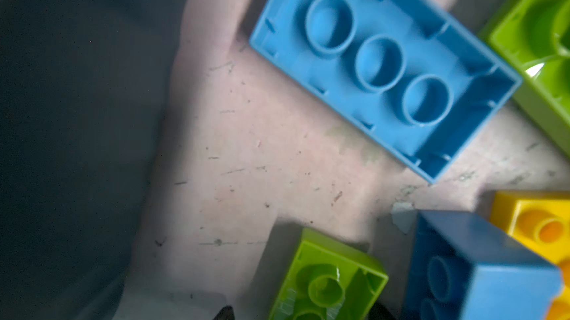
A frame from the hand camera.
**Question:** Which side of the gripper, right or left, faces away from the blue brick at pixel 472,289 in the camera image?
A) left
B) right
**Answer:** A) left

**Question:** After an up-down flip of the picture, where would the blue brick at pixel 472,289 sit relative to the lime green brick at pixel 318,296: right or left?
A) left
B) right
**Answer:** B) right

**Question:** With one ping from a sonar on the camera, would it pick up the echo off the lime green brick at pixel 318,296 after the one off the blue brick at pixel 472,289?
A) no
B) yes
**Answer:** B) yes

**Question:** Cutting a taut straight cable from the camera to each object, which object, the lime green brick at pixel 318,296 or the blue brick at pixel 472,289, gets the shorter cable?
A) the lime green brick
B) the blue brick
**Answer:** B) the blue brick

